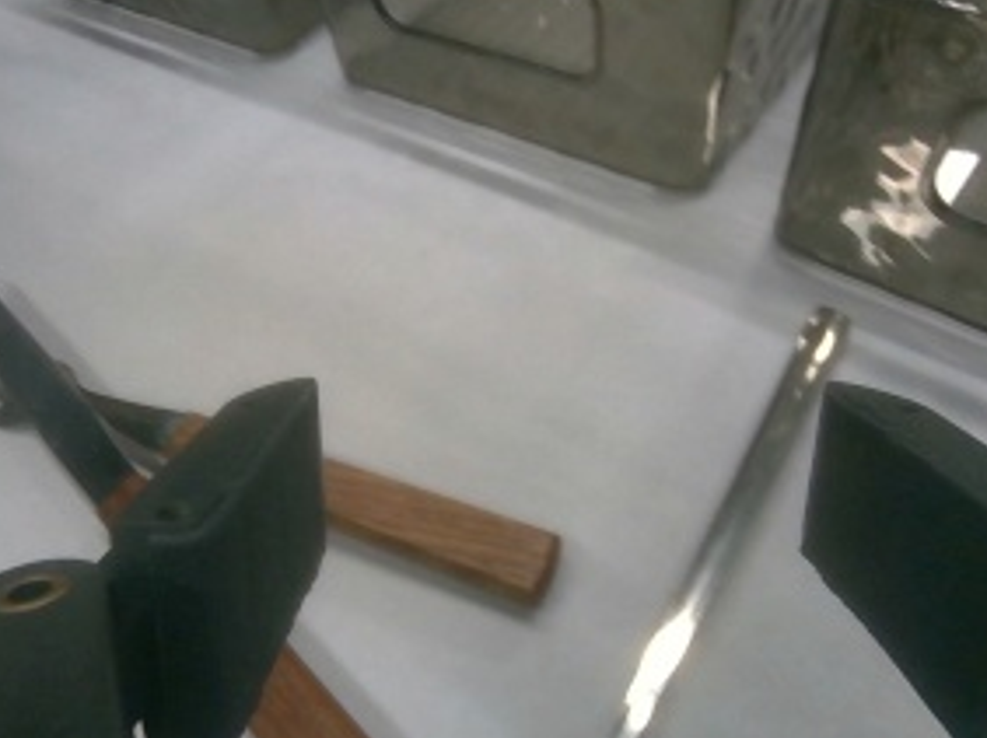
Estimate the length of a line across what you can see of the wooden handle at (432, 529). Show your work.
Real size ≈ 1.5 cm
Endpoints: (420, 562), (446, 497)
Size in the image = √((446 − 420)² + (562 − 497)²) = 70 px
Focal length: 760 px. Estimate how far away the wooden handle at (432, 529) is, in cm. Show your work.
Distance from the camera = focal length × real size ÷ size in the image = 760 × 1.5 ÷ 70 = 16.3 cm
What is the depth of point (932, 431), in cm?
8.4
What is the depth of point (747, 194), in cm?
23.2
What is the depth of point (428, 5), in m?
0.25
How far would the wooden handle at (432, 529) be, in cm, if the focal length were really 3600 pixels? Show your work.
Distance from the camera = focal length × real size ÷ size in the image = 3600 × 1.5 ÷ 70 = 77.1 cm
